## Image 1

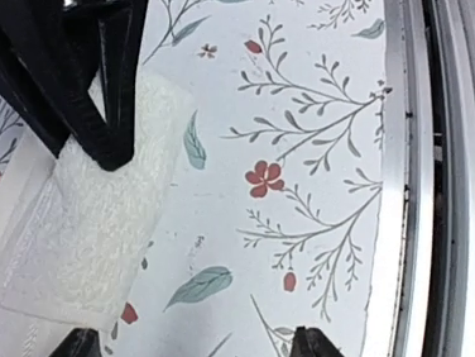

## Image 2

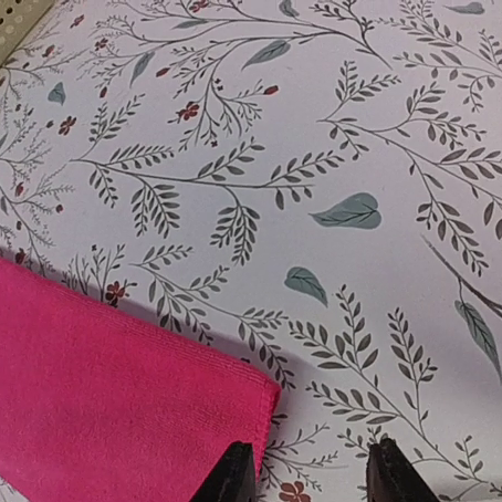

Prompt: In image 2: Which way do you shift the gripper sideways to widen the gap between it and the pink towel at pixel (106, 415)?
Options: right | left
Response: right

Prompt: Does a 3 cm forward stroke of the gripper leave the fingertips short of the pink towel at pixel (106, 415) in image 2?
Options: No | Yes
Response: Yes

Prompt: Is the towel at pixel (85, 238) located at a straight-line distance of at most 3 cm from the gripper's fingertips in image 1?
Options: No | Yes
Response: No

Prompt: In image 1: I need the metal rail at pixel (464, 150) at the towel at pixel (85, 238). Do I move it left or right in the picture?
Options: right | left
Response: left

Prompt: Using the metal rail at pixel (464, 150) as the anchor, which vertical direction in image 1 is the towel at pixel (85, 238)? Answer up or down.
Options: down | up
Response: down

